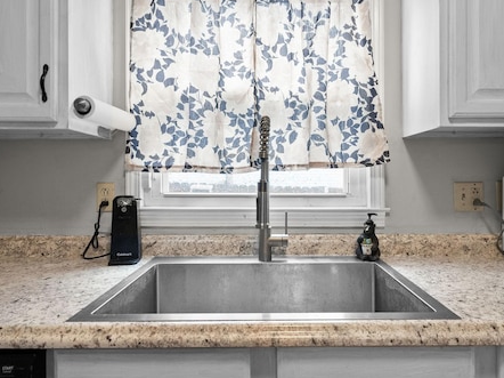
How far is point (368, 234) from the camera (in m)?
1.53
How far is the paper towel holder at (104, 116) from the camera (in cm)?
130.3
